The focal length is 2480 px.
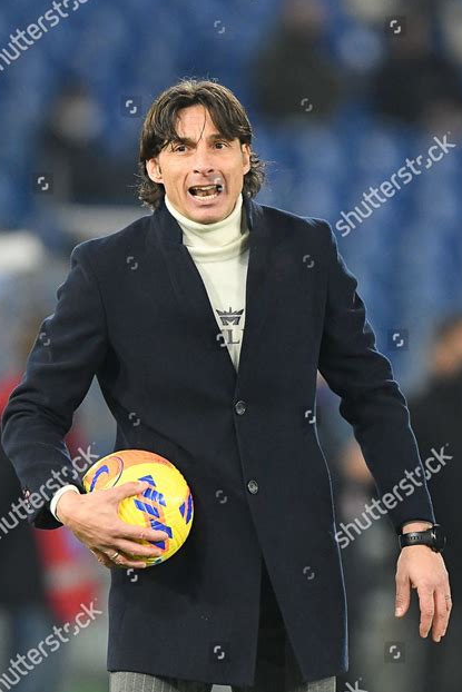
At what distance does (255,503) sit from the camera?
12.5 feet

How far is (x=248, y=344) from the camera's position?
153 inches

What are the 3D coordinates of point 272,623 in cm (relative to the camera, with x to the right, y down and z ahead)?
(6, 43, 384)

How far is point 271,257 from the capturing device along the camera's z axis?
4.04 metres

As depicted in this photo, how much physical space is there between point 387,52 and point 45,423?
159 inches

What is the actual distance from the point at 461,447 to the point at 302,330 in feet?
11.4

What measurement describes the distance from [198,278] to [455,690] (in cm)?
378

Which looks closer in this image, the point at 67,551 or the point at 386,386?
the point at 386,386

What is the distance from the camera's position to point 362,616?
726 centimetres

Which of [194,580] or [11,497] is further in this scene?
[11,497]

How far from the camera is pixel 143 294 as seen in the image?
396cm

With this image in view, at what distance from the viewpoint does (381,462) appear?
4056 millimetres

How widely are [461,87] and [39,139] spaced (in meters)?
1.33

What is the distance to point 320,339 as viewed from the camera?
406cm

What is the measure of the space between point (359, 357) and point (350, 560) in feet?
10.5

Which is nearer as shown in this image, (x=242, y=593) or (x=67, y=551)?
(x=242, y=593)

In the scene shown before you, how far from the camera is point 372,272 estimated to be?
7.61 m

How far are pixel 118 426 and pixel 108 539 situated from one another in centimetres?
54

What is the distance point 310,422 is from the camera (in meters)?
3.98

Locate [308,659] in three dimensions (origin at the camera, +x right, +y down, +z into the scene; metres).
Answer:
(0.12, 0.47, 3.74)

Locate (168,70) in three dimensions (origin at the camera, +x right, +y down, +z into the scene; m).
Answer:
(-0.19, -0.84, 7.53)
